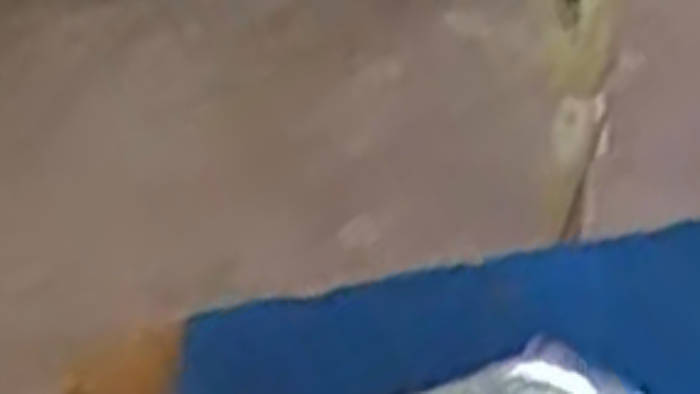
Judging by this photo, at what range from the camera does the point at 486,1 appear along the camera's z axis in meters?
2.11

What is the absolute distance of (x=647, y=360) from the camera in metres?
0.77

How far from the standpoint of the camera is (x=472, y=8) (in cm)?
213.1

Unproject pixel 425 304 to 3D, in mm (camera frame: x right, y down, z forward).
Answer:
(34, 48, 780)

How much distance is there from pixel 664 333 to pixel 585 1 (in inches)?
23.79

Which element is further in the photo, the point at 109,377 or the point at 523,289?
the point at 523,289

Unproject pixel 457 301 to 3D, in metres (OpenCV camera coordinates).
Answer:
(0.048, 0.047, 0.784)

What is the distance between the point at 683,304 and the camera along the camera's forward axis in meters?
0.78

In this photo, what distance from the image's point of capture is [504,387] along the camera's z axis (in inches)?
23.99

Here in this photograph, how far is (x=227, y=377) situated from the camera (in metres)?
0.76

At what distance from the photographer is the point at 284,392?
769 millimetres

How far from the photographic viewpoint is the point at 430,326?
2.561 feet

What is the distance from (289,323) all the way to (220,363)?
0.03 meters

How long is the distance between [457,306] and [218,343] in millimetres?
112

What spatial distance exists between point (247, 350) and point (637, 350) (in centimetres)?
17.4

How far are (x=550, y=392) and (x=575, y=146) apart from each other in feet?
2.52

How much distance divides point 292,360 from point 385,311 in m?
0.05

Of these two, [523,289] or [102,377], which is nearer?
[102,377]

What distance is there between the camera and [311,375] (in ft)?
2.53

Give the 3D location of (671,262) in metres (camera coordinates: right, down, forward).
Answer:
(0.147, 0.030, 0.788)
